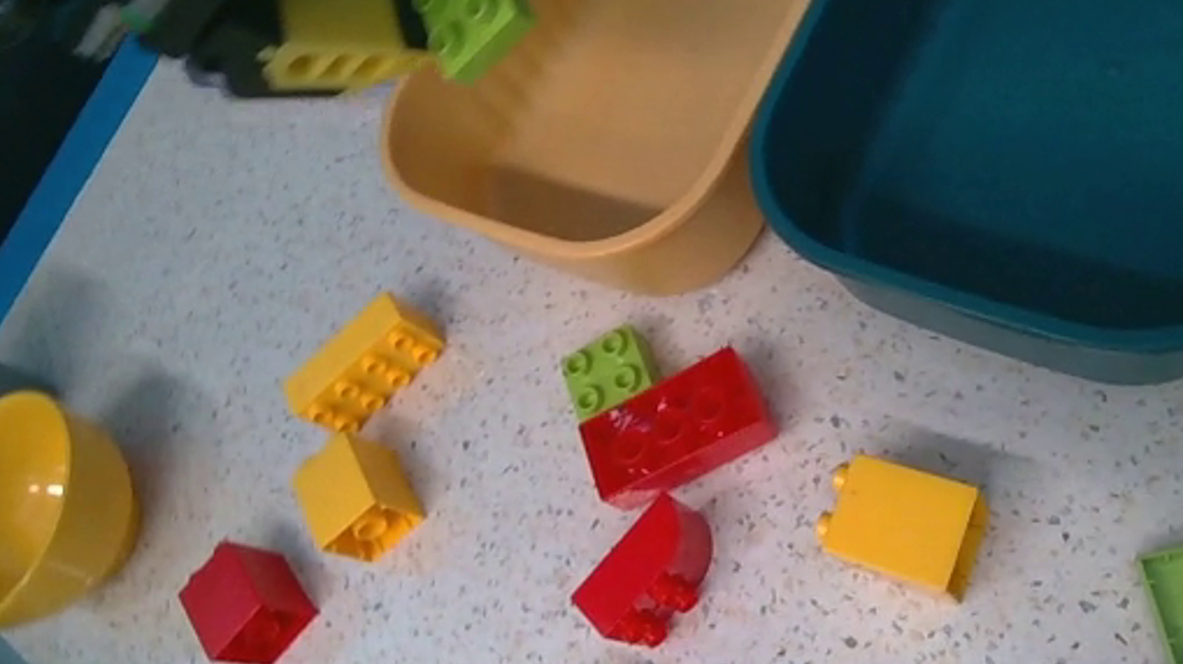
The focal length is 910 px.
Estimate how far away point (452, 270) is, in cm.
41.6
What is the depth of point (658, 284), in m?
0.34
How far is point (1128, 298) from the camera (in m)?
0.29
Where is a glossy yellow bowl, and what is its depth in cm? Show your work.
Location: (10, 518)
Endpoints: (29, 388), (29, 621)
Apparent span = 621 - 388 = 233 px
True span ~ 10.7 cm
Depth = focal length * true span / apparent span = 910 * 10.7 / 233 = 41.8 cm
